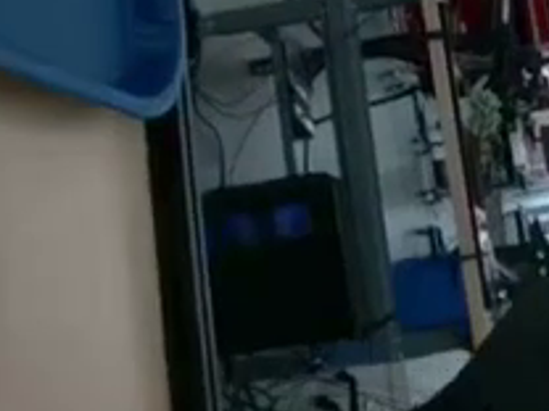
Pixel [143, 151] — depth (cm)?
About 48.8cm
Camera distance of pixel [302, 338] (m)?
About 2.628m
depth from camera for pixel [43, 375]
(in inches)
About 14.7in
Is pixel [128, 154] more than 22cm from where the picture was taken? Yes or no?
Yes
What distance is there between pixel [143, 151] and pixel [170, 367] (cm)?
About 11.6cm
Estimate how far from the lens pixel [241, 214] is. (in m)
About 2.744m
